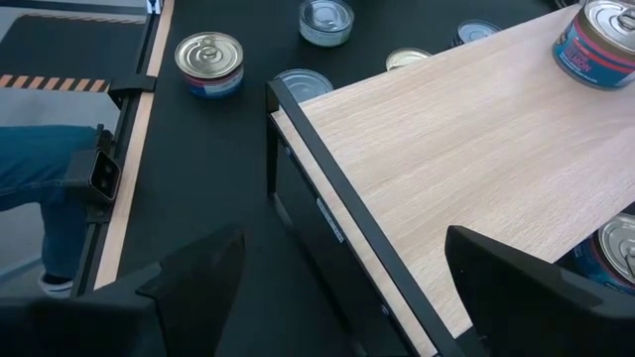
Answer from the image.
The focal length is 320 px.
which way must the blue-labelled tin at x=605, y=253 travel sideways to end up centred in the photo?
left
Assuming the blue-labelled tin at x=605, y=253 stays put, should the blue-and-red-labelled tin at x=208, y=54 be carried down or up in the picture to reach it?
down
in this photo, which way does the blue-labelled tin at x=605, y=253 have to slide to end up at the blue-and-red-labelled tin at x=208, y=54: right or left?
left
